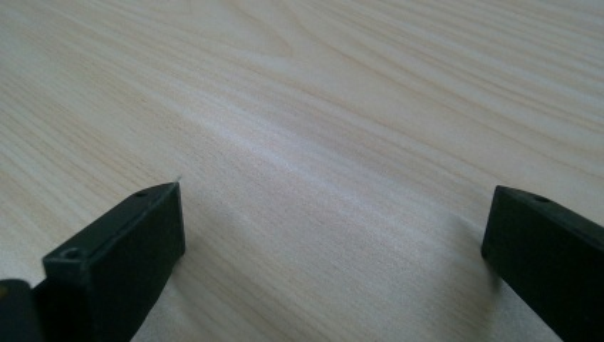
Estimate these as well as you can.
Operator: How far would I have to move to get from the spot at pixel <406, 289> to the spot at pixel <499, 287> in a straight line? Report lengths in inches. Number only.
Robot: 1.1
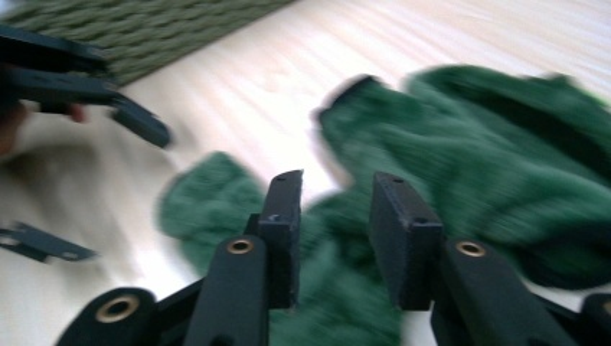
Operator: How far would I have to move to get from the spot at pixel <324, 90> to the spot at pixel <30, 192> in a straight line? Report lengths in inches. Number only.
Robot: 9.1
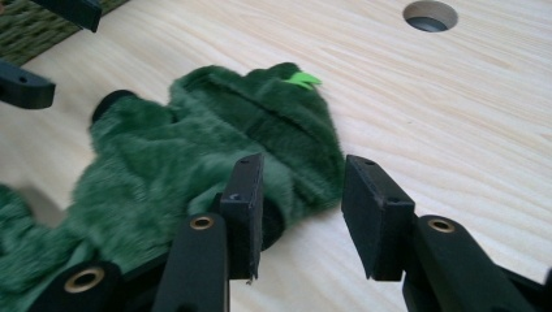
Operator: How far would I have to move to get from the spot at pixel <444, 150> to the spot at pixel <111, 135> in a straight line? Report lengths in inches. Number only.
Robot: 9.0
